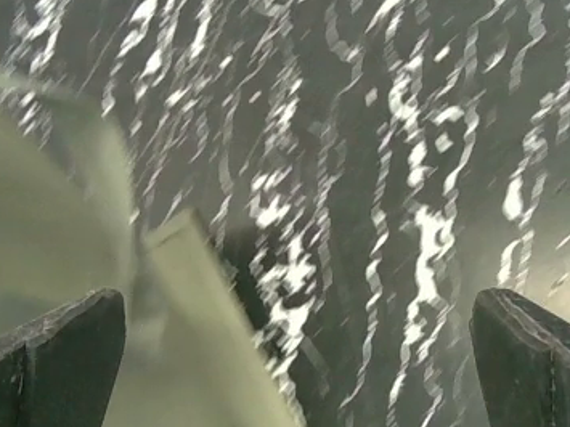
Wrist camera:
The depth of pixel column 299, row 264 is 46 centimeters.
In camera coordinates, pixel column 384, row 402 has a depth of 41 centimeters.
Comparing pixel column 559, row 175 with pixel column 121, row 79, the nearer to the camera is pixel column 559, row 175.
